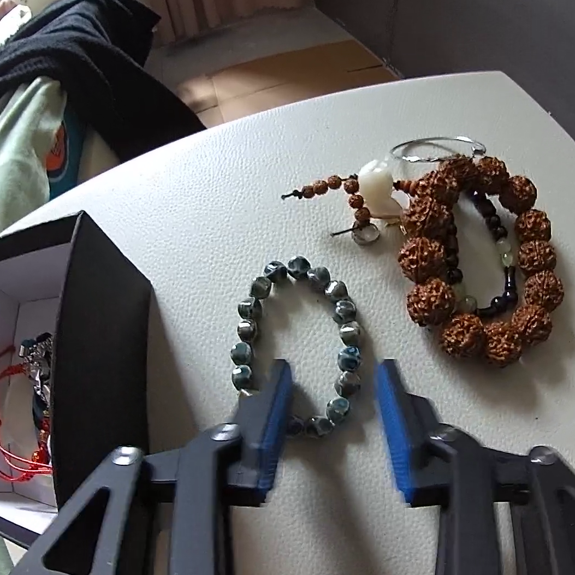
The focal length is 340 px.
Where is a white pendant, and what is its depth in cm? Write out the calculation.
Location: (377, 179)
Opposite edges: (369, 162), (386, 219)
Apparent size = √((386 − 369)² + (219 − 162)²) = 59 px
Real size ≈ 2.6 cm
Depth = focal length × real size / apparent size = 340 × 2.6 / 59 = 15.0 cm
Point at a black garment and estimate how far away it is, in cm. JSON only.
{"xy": [104, 76], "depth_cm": 39.4}
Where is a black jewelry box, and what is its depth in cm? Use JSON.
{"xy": [104, 389], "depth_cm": 8.9}
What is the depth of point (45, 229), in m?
0.089
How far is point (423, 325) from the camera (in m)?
0.125
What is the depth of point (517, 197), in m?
0.136
